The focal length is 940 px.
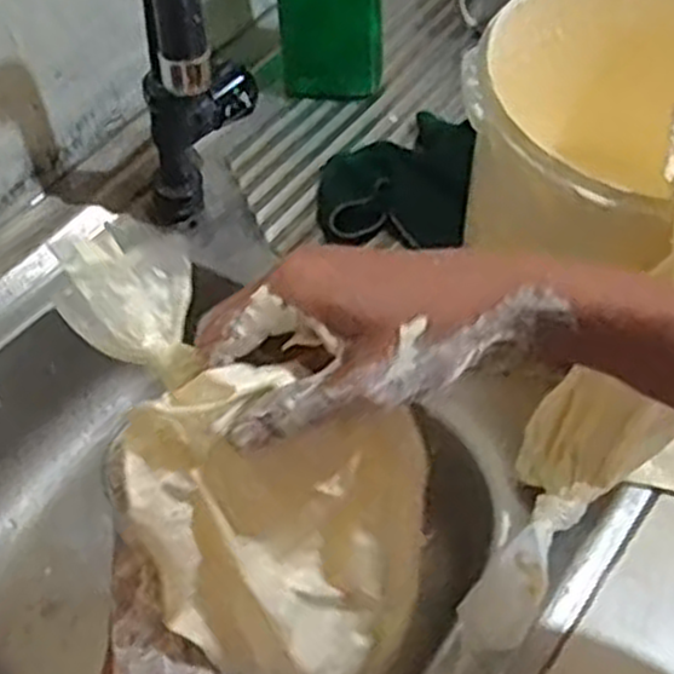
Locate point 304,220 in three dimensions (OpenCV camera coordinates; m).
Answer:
(-0.027, -0.094, 0.756)

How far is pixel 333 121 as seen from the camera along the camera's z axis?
0.838 m

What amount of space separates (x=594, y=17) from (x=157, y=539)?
461 millimetres

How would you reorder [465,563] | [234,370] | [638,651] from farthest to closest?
[465,563] > [638,651] > [234,370]

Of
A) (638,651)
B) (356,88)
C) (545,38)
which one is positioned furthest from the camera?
(356,88)

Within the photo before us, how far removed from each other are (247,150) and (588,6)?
303mm

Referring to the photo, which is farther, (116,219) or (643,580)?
(116,219)

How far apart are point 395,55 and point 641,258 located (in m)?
0.430

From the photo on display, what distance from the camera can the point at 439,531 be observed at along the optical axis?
731mm

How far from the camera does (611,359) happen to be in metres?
0.376

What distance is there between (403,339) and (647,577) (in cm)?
32.5

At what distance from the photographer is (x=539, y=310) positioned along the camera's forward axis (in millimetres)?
354

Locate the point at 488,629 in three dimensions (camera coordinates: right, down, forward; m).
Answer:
(0.078, 0.153, 0.518)

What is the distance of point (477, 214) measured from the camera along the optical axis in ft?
2.160

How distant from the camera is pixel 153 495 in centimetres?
38.1

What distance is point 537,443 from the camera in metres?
0.611

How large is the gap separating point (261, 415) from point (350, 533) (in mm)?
125

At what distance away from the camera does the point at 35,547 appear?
0.748 m

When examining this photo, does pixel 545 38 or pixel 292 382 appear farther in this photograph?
pixel 545 38

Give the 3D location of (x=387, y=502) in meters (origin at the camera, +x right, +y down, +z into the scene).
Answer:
(0.024, 0.079, 0.462)

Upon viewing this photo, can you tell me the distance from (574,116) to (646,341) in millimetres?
364

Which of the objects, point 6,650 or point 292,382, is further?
point 6,650

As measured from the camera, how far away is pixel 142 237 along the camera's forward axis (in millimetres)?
748
